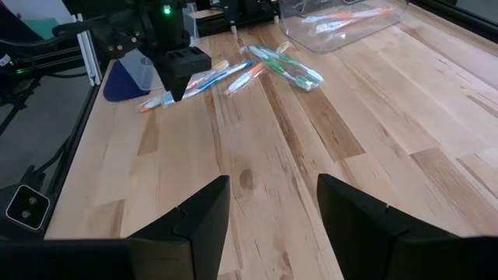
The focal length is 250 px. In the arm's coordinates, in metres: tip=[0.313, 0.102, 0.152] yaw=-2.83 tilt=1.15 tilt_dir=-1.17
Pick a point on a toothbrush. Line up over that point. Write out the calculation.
Toothbrush: pixel (315, 78)
Where the gripper would land: below the image
Error right in the image ≈ 0.060 m
Error up in the image ≈ 0.304 m
Image right, in the arm's axes = (cos(yaw), sin(yaw)) = (cos(-2.83), sin(-2.83)) = (-0.952, -0.307)
Image up, in the arm's axes = (-sin(yaw), cos(yaw)) = (0.307, -0.952)
Move = error right × image right + error up × image up = 0.060 × (-0.952, -0.307) + 0.304 × (0.307, -0.952) = (0.036, -0.308) m
Target = tip + move = (0.313, 0.102) + (0.036, -0.308) = (0.349, -0.206) m
Length of the move = √(0.036² + (-0.308)²) = 0.310 m
Lined up already (within 0.02 m)? 0.310 ≥ 0.02, so no
